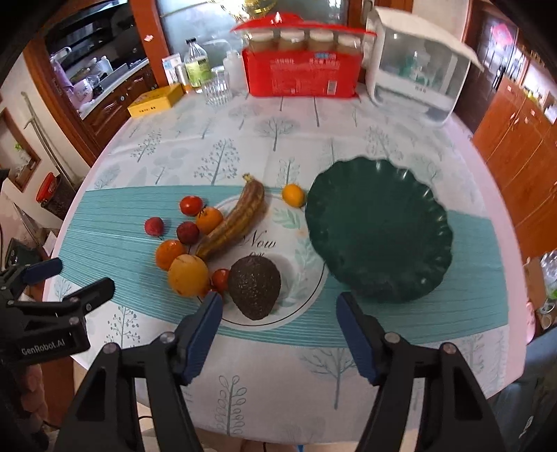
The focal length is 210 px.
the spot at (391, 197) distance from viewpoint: 31.0 centimeters
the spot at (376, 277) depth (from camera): 25.1 centimeters
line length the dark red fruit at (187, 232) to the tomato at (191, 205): 4.9 centimeters
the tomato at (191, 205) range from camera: 30.2 centimeters
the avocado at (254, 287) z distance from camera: 22.1 centimeters
